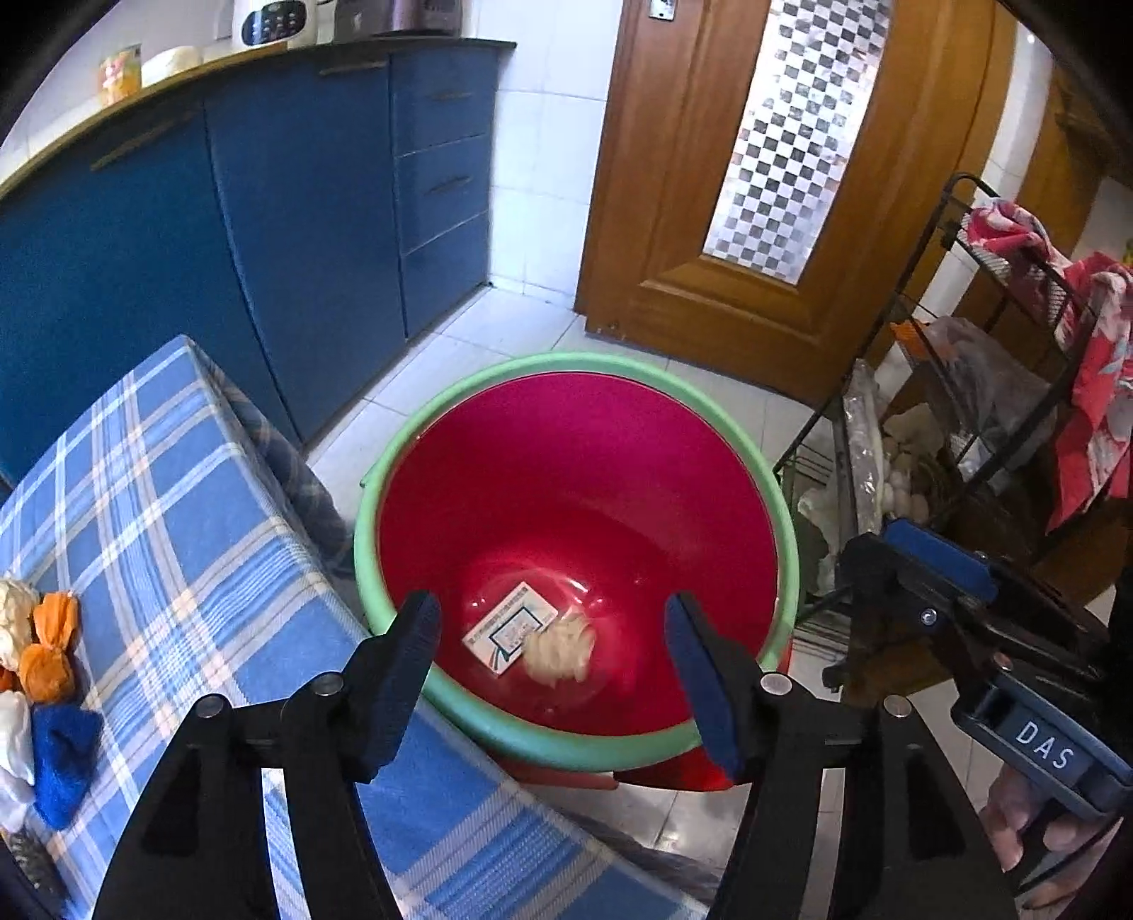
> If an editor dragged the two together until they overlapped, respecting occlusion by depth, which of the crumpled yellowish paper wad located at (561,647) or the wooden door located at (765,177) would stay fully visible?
the crumpled yellowish paper wad
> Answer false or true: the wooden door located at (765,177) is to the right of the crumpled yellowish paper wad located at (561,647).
true
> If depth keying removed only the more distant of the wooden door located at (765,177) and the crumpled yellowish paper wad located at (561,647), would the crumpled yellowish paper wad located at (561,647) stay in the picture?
yes
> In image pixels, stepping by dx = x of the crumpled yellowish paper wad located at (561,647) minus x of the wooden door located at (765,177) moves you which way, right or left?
left
